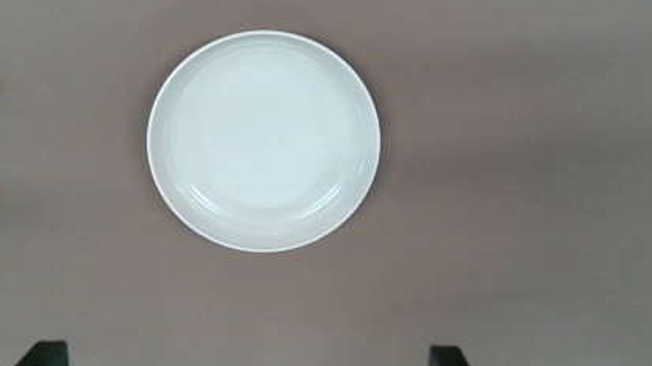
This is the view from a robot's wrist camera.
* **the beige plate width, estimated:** 20.0 centimeters
